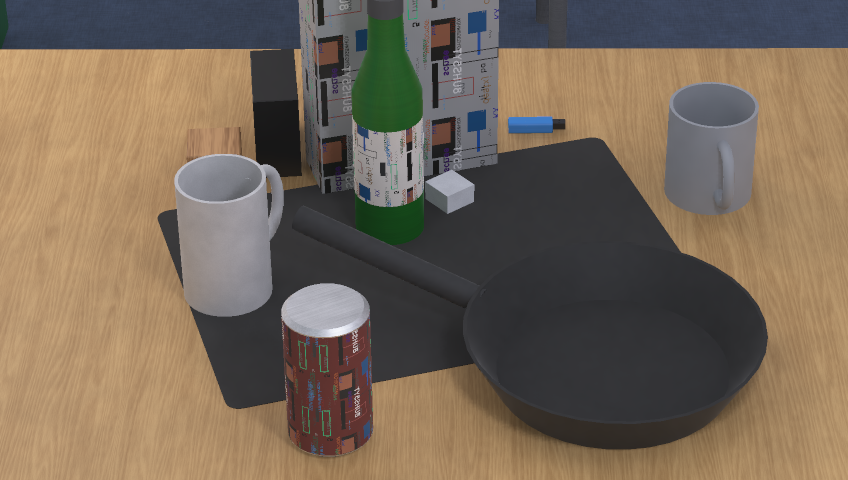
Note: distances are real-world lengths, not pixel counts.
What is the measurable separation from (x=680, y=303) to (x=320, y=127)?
0.359m

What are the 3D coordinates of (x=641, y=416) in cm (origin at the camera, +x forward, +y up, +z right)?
(176.5, -13.7, 16.9)

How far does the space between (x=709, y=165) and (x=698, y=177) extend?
0.054 feet

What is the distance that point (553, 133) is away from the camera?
6.942 ft

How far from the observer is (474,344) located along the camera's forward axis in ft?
5.881

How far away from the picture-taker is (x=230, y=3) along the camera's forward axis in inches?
156.76

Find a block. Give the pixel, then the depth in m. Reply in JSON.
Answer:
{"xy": [449, 191], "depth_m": 2.002}

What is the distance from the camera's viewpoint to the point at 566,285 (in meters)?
1.886

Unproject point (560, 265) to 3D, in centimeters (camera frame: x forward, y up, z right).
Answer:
(188.4, -2.1, 11.3)

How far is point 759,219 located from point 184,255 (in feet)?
1.668

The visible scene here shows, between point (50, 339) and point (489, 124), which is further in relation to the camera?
point (489, 124)

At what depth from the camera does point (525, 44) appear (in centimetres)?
385.3

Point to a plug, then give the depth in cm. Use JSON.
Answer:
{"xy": [535, 124], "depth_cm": 210.9}

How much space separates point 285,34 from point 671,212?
196.5 centimetres

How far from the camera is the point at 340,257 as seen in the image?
6.407 ft

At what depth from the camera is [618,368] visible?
5.956 feet

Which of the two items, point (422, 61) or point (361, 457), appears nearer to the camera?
point (361, 457)

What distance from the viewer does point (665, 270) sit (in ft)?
6.167
